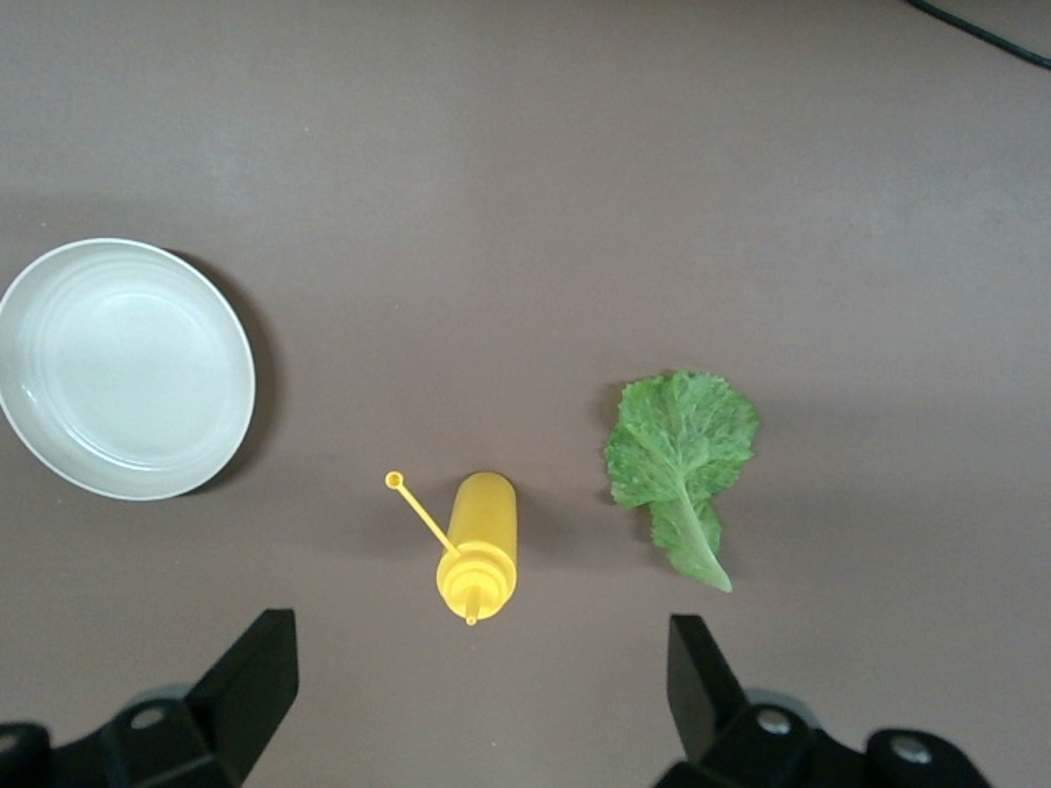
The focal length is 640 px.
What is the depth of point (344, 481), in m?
0.515
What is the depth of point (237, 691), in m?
0.119
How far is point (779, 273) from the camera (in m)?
0.474
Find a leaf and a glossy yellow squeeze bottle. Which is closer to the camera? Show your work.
Leaf: at (682, 462), depth ≈ 48.1 cm
Glossy yellow squeeze bottle: at (478, 550), depth ≈ 37.8 cm
Depths: 37.8 < 48.1
Closer to the camera: glossy yellow squeeze bottle
